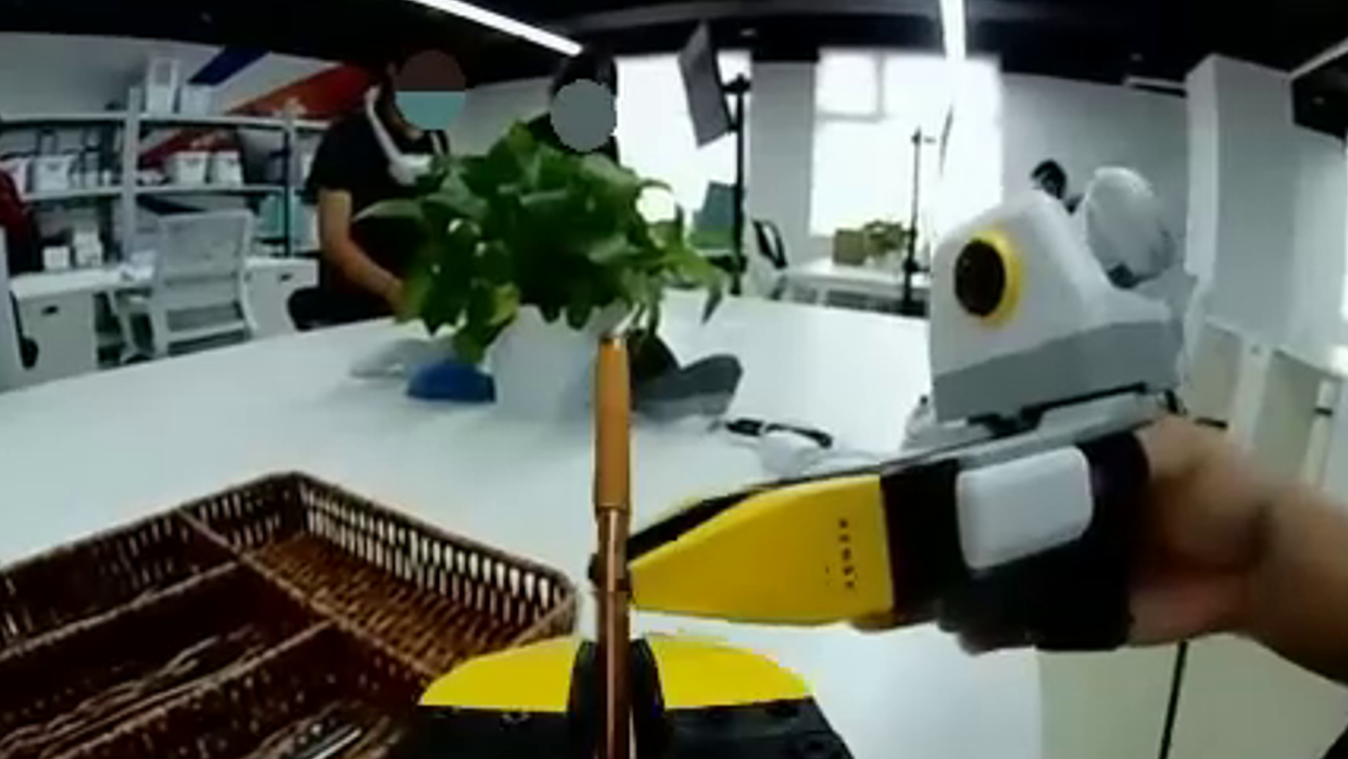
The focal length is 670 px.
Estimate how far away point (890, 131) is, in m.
4.397
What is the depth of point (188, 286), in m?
2.240
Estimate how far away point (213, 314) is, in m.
2.360
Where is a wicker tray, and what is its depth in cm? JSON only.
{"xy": [305, 640], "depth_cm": 26.4}
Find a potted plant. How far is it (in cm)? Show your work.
Position in the image: (542, 257)
Edges: (445, 331), (645, 181)
Apparent span = sqrt((645 - 445)^2 + (331 - 181)^2) = 250 px
Real span ≈ 26.2 cm
Depth = focal length * real span / apparent span = 670 * 26.2 / 250 = 70.2 cm
